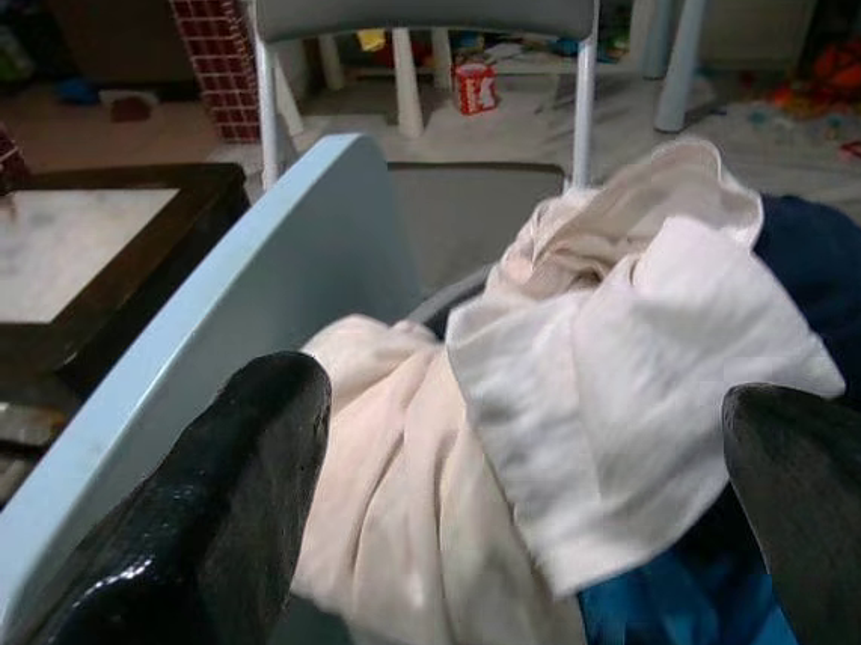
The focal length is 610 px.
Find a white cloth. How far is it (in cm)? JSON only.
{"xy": [631, 305], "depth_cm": 17.4}
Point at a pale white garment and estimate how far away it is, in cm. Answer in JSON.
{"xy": [413, 552], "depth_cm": 20.0}
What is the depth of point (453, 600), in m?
0.202
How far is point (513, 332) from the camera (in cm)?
19.8
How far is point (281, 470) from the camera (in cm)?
8.0
